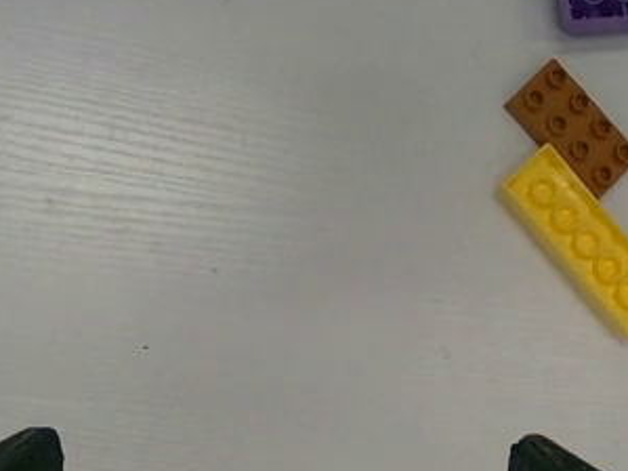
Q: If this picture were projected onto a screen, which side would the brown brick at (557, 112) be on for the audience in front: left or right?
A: Right.
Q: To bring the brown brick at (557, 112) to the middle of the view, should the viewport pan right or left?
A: Right.
